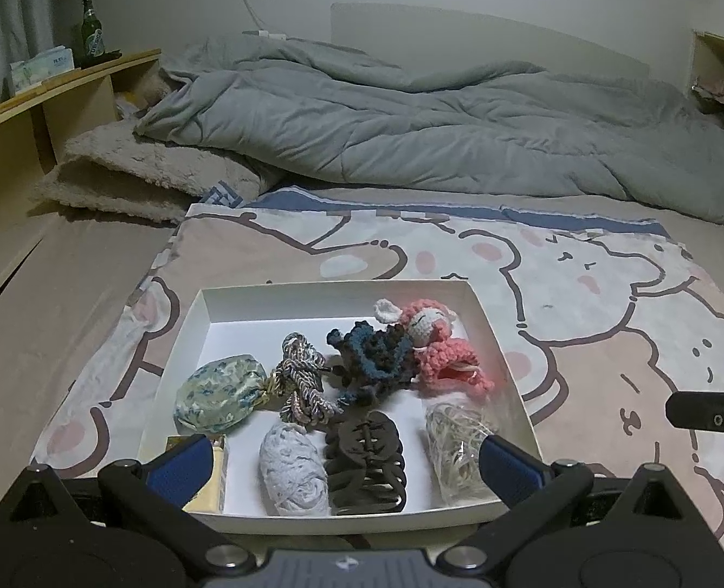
What's the camera depth reading for the hair clip at (x=365, y=459)?
0.273 metres
Depth reading at the duvet at (x=428, y=127)?
0.831 metres
Length of the straight line joining the doll at (x=440, y=347) and the duvet at (x=428, y=127)?
0.629 metres
depth of the blanket at (x=590, y=296) relative to the doll at (x=440, y=347), how much more
0.154 metres
What's the straight distance from pixel (x=191, y=550) over to the pouch at (x=219, y=393)?
0.300 metres
Depth check: is pixel (x=624, y=320) in front of the pouch at (x=219, y=393) from the camera's point of view? Return a boolean.
False
